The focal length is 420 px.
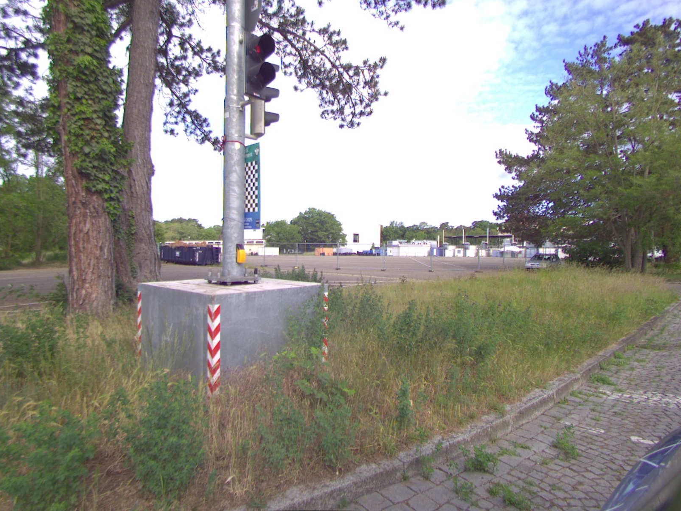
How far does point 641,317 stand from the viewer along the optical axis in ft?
33.1

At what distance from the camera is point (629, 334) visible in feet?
27.0

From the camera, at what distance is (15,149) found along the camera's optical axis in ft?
34.5

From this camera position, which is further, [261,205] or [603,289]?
[603,289]

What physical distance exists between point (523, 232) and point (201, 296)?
40.6 m

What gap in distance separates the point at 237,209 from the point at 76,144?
126 inches

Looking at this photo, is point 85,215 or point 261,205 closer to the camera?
point 261,205

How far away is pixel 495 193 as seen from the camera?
37644mm

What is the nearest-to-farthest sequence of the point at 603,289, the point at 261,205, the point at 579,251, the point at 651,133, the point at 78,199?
the point at 261,205
the point at 78,199
the point at 603,289
the point at 651,133
the point at 579,251

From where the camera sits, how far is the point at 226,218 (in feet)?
13.8

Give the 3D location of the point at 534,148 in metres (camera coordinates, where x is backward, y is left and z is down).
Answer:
(-39.31, -17.47, -9.33)

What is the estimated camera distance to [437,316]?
7073 mm

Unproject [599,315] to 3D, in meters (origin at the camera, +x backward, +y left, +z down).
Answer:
(-8.82, -5.16, 1.14)

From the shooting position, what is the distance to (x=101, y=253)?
235 inches

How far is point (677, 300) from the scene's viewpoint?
14.2 metres

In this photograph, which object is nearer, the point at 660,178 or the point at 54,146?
the point at 54,146

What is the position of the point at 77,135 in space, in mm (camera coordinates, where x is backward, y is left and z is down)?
(-5680, 3692, -1619)

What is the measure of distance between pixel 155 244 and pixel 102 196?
1.76 meters

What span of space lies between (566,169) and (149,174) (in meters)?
30.1

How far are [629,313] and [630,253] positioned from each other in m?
22.8

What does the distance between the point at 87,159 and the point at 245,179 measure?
2.99 metres

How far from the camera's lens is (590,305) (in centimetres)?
973

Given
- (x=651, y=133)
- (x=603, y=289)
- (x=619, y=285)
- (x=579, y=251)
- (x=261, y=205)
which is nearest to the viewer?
(x=261, y=205)
